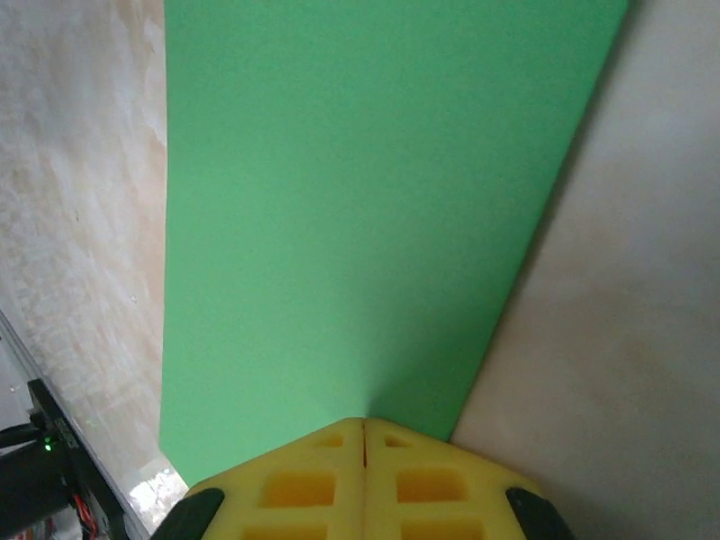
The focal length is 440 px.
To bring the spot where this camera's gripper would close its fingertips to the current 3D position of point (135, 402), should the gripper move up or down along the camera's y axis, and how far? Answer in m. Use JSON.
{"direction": "down", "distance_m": 0.026}

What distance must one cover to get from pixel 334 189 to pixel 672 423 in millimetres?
61

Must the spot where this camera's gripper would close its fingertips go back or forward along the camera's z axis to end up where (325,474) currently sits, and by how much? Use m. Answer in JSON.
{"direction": "back", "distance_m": 0.023}

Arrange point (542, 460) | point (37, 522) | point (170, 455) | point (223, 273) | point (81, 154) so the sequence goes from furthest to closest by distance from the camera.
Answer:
point (37, 522) → point (170, 455) → point (81, 154) → point (223, 273) → point (542, 460)

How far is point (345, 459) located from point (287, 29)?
0.075m

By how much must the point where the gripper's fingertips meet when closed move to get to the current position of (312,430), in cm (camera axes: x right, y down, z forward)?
(-1.2, 0.2, 1.4)

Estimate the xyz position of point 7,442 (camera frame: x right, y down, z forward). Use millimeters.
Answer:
(-303, 144, 376)

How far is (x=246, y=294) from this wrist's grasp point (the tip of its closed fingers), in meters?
0.046

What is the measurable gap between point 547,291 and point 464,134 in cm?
2.4

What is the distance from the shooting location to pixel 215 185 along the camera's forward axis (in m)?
0.109

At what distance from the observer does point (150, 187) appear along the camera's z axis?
137 mm

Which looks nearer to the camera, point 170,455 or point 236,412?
point 236,412

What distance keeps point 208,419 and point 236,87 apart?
10.8 centimetres

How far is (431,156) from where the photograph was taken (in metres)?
0.066

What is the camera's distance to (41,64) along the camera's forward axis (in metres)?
0.179

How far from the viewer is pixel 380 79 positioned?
6.8 centimetres

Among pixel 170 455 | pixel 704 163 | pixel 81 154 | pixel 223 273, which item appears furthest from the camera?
pixel 170 455

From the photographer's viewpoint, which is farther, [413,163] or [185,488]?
[185,488]

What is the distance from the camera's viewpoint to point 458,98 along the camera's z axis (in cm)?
6.0

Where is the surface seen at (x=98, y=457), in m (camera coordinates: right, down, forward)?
(-0.191, 0.133, 0.320)

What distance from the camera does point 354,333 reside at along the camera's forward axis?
0.287 ft

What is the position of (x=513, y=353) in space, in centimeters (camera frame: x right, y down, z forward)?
(2.3, 1.2, 6.6)

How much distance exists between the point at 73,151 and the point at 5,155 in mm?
141

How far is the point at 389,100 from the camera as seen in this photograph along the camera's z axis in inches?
2.68

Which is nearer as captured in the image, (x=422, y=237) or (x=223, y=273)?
(x=422, y=237)

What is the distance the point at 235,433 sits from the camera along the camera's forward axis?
5.40 inches

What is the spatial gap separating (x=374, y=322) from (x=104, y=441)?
0.944 ft
